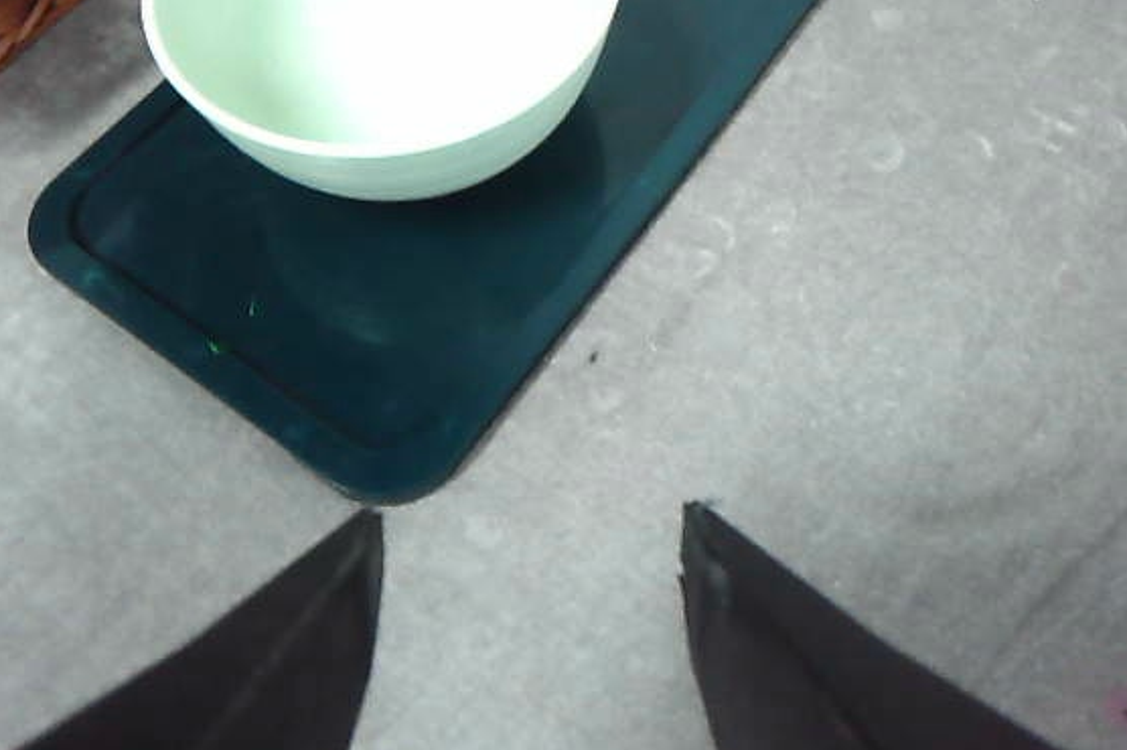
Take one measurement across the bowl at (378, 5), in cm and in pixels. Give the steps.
Real size ≈ 12.6 cm
Edges: (142, 16), (613, 16)
Apparent size = 613 - 142 = 471 px
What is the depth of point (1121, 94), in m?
0.30
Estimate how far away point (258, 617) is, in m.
0.09
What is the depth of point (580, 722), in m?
0.23
